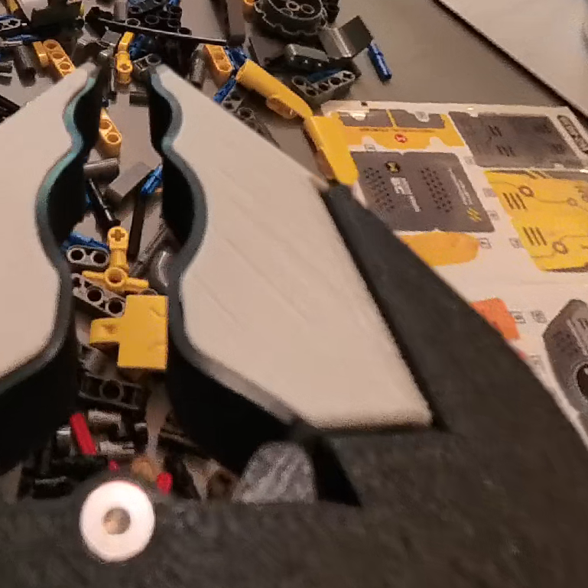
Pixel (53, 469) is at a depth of 7.0 in.
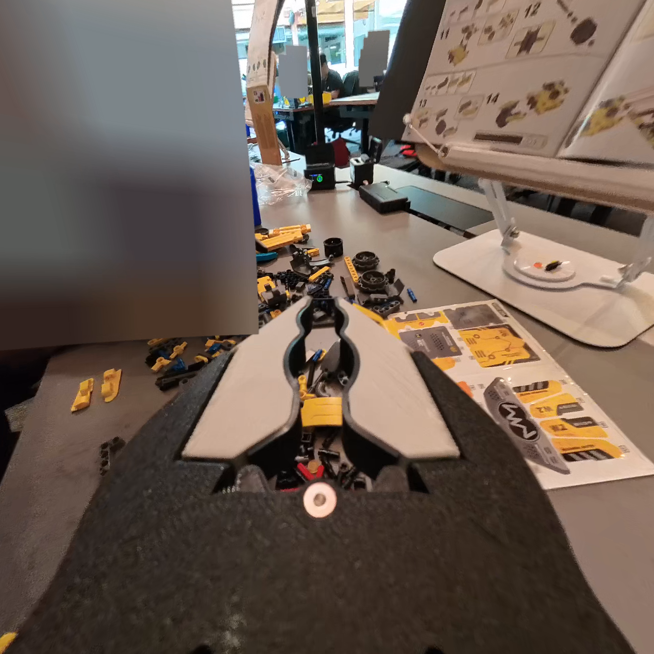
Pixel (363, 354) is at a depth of 3.8 in.
